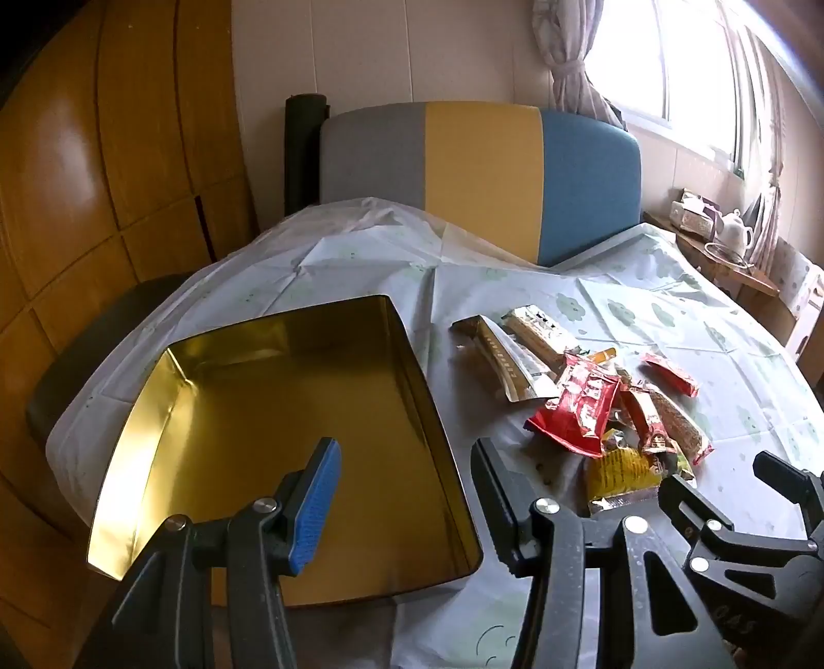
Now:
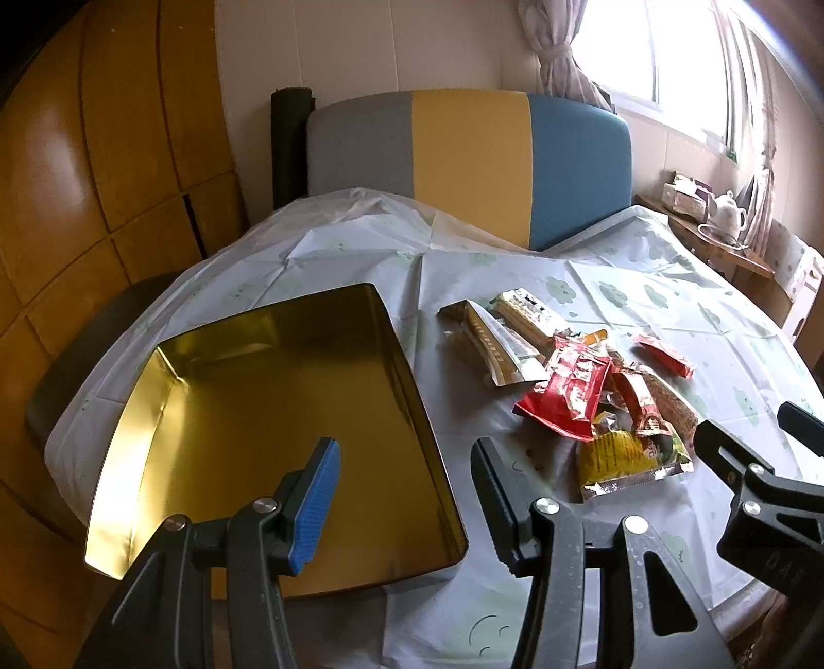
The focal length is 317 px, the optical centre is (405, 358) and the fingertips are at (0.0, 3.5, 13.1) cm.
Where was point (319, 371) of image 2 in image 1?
[330, 380]
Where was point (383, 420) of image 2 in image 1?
[394, 431]
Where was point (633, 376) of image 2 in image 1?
[640, 394]
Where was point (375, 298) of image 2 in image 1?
[390, 310]
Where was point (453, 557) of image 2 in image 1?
[461, 568]
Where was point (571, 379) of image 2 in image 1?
[581, 397]
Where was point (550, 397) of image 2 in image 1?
[561, 413]
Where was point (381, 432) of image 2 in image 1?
[393, 443]
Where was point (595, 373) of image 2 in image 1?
[605, 391]
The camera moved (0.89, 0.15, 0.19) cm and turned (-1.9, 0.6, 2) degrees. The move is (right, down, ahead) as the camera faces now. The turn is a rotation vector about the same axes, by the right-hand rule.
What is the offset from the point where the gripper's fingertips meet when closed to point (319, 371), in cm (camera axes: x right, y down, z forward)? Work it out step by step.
In image 1: (330, 380)
Lens distortion: small
Without the rotation = (330, 380) rotated by (1.9, -0.6, -2) degrees = (327, 372)
Parallax in x = 327 - 319 = 8 px, too small to triangulate
Depth by eye ≈ 30.4 cm
Right of the camera ≈ -8.4 cm
Down from the camera ≈ 1.3 cm
Offset = (right, down, depth) - fingertips = (-8.4, 1.3, 30.4) - (0.0, 3.5, 13.1) = (-8.4, -2.2, 17.3) cm
Is that point where the fingertips would close? no
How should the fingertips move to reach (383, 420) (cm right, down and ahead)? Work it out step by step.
In image 1: (394, 431)
Lens distortion: too large to triangulate
Depth by eye ≈ 25.5 cm
Right of the camera = (x - centre x) · depth / focal length = (383 - 405) · 25.5 / 317 = -1.8 cm
Down from the camera = (y - centre y) · depth / focal length = (420 - 358) · 25.5 / 317 = 5.0 cm
Offset = (right, down, depth) - fingertips = (-1.8, 5.0, 25.5) - (0.0, 3.5, 13.1) = (-1.8, 1.5, 12.4) cm
Is that point where the fingertips would close? no
